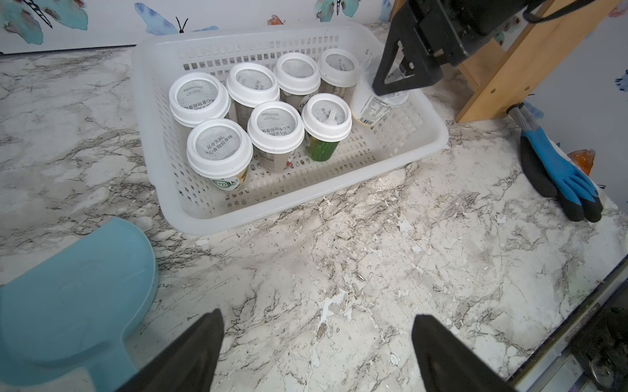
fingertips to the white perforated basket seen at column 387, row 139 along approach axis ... 0.292 m.
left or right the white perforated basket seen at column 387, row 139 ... Right.
